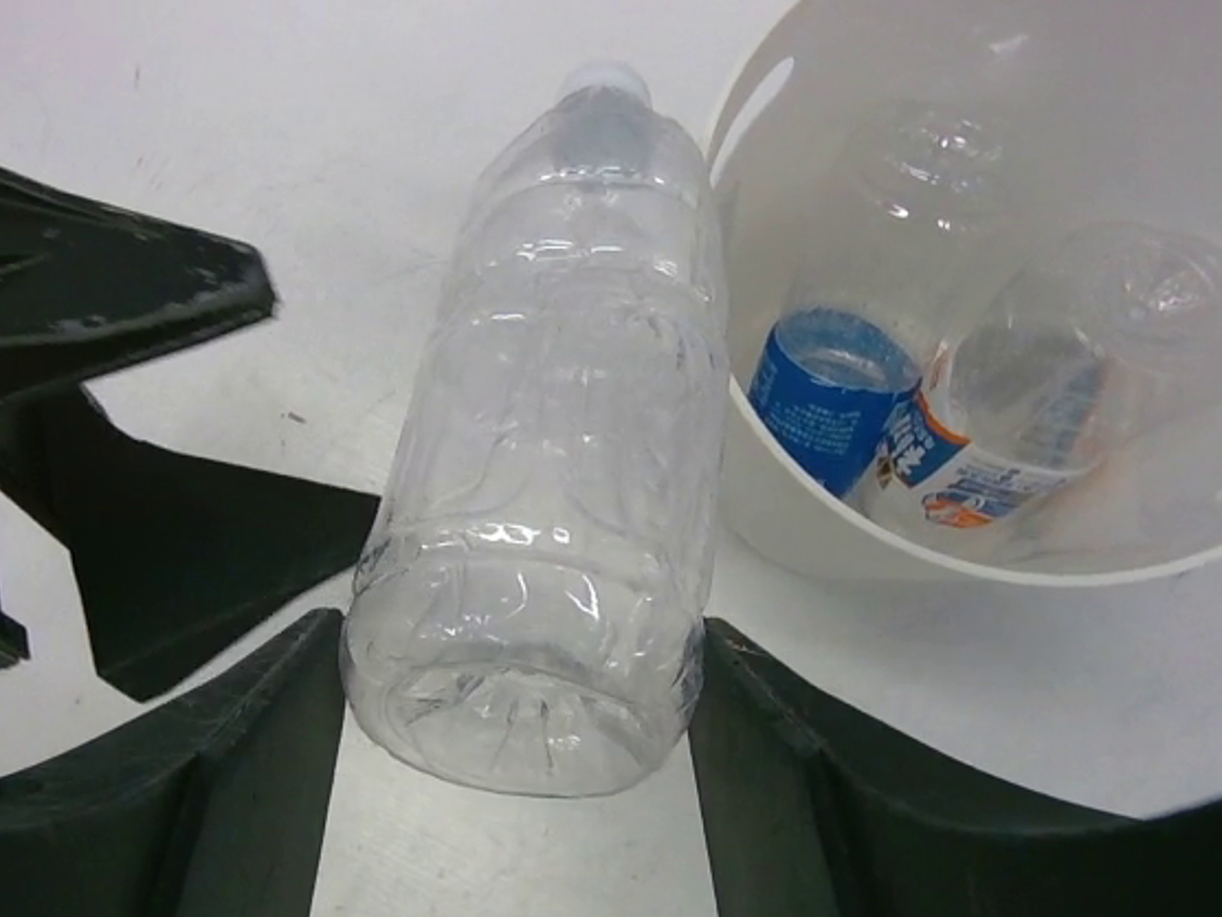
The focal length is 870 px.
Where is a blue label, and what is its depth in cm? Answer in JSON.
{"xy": [827, 423], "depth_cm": 36.5}
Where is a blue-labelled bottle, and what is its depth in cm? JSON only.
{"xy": [915, 207], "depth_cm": 32.5}
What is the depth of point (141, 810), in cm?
7.0
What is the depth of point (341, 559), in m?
0.21
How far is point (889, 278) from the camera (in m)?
0.35
